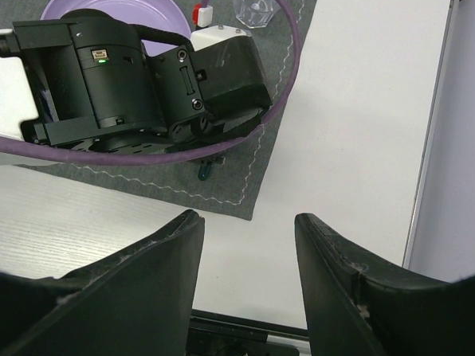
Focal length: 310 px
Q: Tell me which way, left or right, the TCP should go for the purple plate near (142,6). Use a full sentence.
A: To line up with the purple plate near (142,6), the gripper must shift left.
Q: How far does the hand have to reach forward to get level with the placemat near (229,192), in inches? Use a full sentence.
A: Looking down the gripper's axis, the fingertips are behind the placemat near (229,192) by 7.8 in.
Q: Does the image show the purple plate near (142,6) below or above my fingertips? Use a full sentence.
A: In the image, the purple plate near (142,6) is above the fingertips.
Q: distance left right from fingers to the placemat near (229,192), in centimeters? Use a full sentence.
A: For the fingers to line up with the placemat near (229,192), the hand should shift 3.3 cm to the left.
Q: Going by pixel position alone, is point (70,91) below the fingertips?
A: No.
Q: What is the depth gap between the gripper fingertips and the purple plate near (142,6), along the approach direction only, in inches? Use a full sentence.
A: Along where the gripper points, the separation between its tips and the purple plate near (142,6) is 15.6 in.
